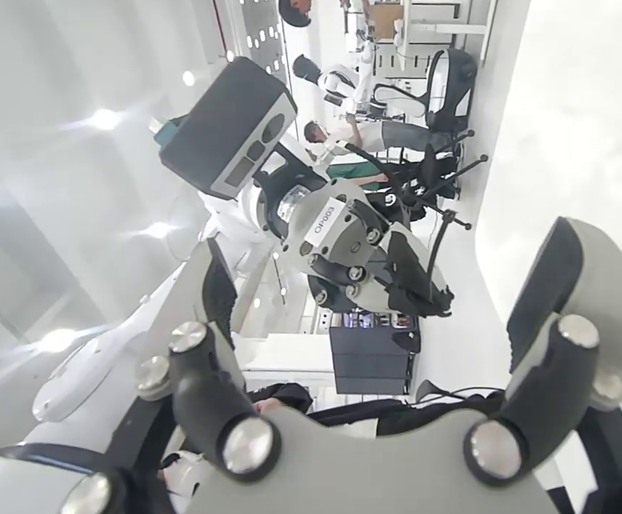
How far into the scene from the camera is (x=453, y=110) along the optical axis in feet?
8.011

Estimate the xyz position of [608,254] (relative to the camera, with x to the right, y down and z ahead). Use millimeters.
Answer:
(76, 0, 69)

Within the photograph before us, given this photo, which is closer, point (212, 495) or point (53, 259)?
point (212, 495)

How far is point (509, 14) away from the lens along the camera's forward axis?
1.706m

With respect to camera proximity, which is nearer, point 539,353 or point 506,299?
point 539,353

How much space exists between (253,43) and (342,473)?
21.004ft

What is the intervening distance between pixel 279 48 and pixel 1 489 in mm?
6119

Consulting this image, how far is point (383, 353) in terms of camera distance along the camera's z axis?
4287 millimetres

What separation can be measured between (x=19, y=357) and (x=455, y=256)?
181.93 inches

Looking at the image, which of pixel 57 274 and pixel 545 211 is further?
pixel 57 274

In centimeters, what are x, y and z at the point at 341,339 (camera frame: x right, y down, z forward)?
(45.0, 105.0, 437.6)

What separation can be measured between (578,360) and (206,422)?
76mm

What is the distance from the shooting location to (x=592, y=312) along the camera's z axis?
6.6 cm

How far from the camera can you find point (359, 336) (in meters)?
4.296

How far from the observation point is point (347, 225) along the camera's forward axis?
21.1cm

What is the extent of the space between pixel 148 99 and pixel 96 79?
0.548 m

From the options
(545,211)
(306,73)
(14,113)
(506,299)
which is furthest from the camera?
(14,113)

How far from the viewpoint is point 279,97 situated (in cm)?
15.9

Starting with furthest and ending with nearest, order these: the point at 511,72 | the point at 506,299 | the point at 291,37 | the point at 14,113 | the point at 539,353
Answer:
the point at 291,37, the point at 14,113, the point at 511,72, the point at 506,299, the point at 539,353

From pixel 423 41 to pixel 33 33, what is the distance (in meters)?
3.573

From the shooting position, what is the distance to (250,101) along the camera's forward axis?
0.159 meters

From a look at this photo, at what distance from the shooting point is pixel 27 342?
427.3 cm

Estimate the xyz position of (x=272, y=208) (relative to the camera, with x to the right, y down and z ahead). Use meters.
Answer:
(-0.028, -0.040, 0.261)
